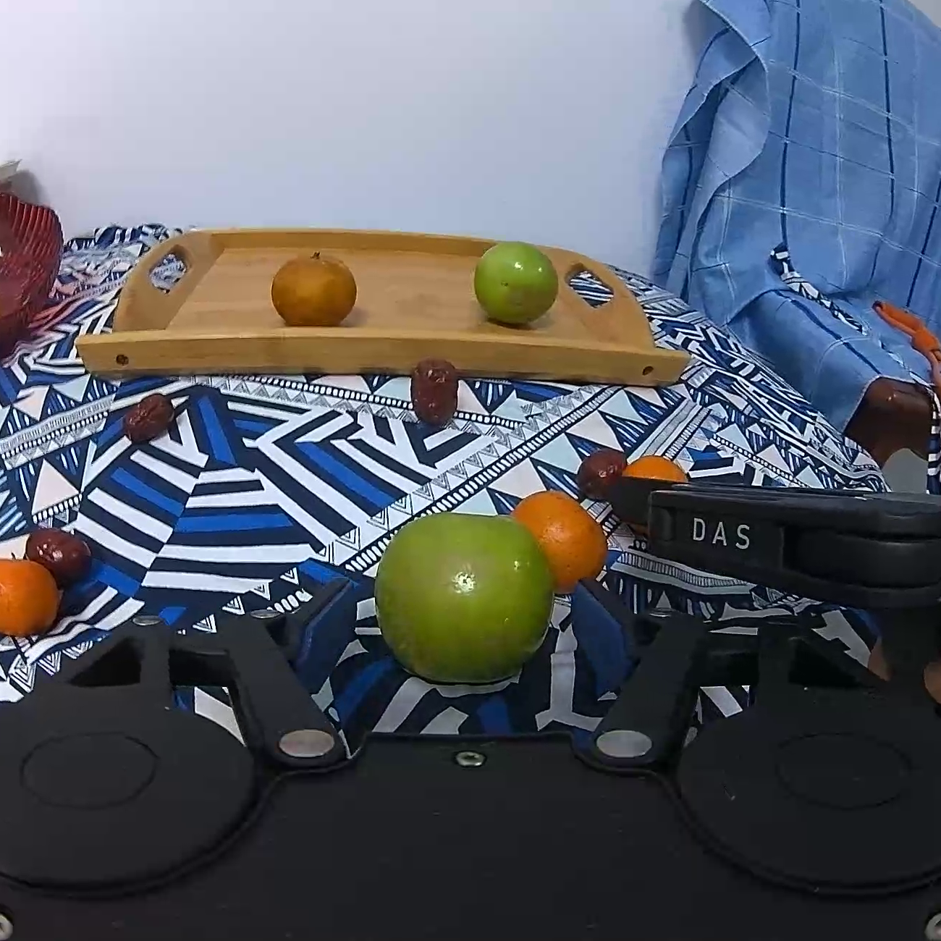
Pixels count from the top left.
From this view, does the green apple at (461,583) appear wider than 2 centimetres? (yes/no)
yes
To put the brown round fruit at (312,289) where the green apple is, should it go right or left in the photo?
right
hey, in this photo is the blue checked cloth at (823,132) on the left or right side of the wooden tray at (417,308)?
right
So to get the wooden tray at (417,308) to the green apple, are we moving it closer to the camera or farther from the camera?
closer
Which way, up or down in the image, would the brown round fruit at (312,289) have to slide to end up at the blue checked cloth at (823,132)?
up
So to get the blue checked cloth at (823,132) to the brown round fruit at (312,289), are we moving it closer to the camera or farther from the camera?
closer
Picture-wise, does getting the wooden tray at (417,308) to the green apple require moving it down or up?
down
